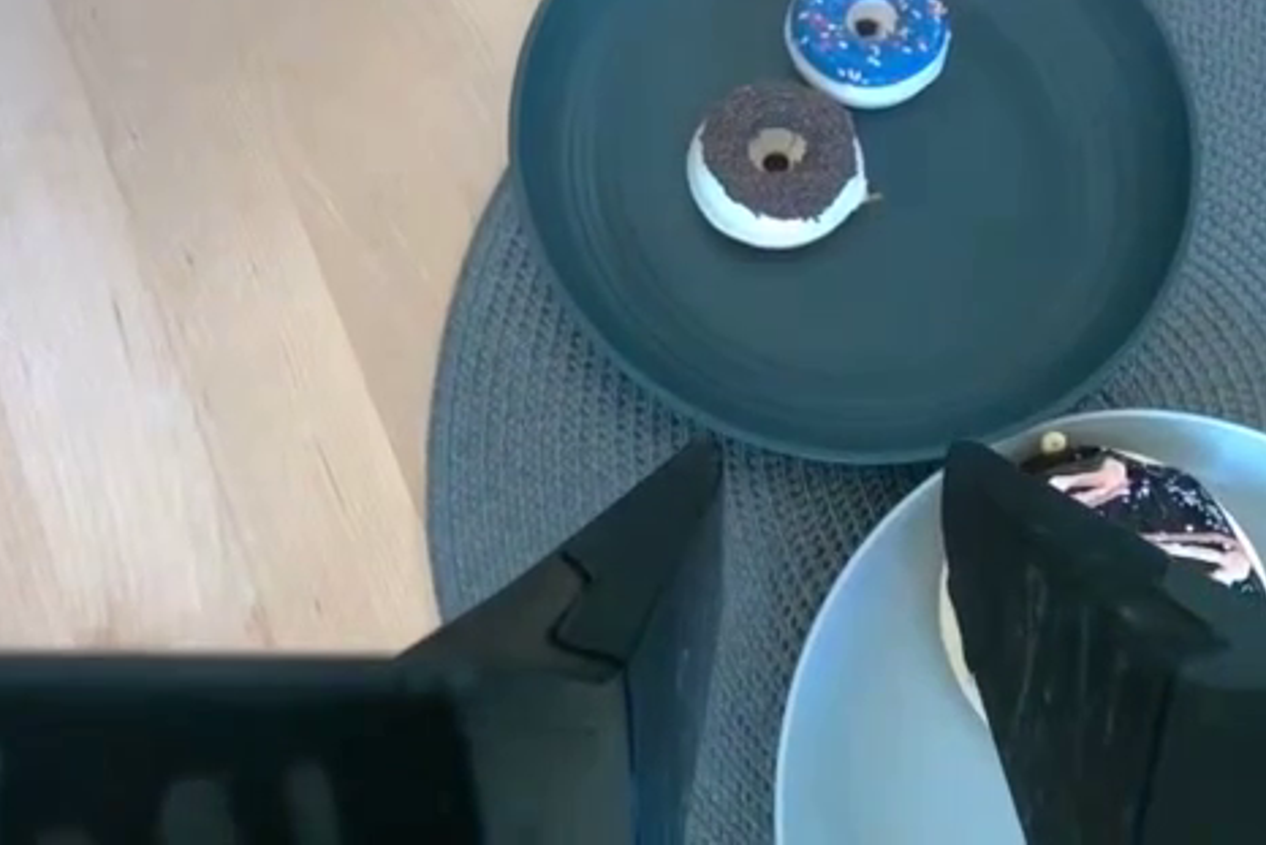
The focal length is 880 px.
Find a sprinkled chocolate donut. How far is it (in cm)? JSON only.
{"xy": [775, 156], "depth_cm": 25.3}
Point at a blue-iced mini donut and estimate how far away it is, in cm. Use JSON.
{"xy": [867, 20], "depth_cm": 26.8}
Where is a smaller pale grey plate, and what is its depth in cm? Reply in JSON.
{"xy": [892, 775], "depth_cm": 22.6}
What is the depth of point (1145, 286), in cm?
24.5
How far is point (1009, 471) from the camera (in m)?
0.10
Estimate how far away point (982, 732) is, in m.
0.23
